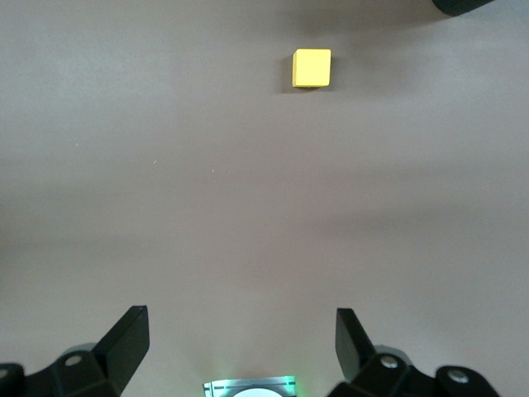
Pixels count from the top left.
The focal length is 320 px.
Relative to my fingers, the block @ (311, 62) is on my right.
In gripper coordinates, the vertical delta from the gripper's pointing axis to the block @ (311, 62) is 22 cm up.
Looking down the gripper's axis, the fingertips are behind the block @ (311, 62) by 32 cm.
